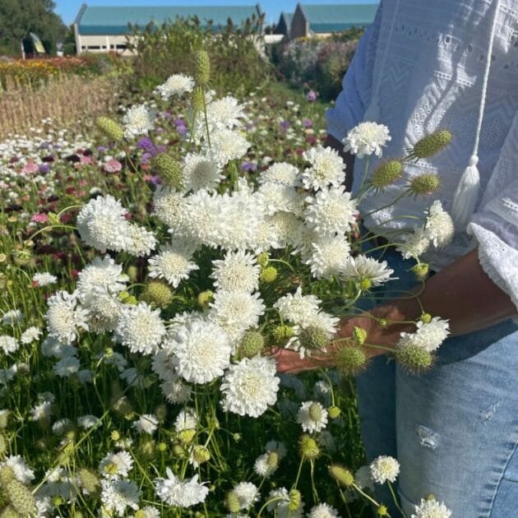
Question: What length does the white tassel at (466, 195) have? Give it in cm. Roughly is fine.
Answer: Approx. 8 centimeters

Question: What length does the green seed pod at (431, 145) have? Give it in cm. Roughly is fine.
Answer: Approx. 5 centimeters

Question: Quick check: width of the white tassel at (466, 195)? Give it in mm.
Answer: Approx. 24 millimeters

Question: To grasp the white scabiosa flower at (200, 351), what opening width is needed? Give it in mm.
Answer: Approx. 57 millimeters

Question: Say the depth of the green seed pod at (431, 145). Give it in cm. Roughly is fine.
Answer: Approx. 93 centimeters

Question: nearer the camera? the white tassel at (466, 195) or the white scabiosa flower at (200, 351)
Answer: The white scabiosa flower

